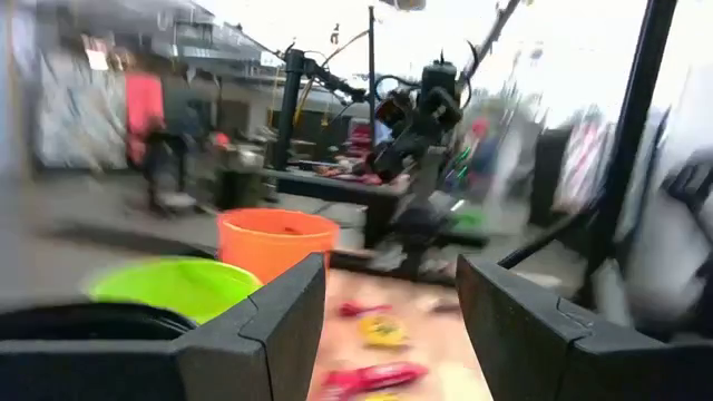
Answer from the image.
From where this photo was taken, how far away is the point at 135,94 (meters)? Round it. Leave out the unit. 4.5
which of the point at 213,36 and the point at 505,324 does the camera see from farther away point at 213,36
In terms of depth, which comes first from the camera: the point at 95,338 or the point at 205,85? point at 95,338
What depth would a depth sensor at the camera report for the point at 135,139 (meters)? Round it. Leave out the unit. 4.6
What depth would a depth sensor at the camera report for the point at 77,52 (meters)? Round it. Leave out the unit. 4.4
In three-dimensional space, how far apart are the point at 77,52 and the point at 135,139 (meters)? Round it. Leave out the unit. 1.2
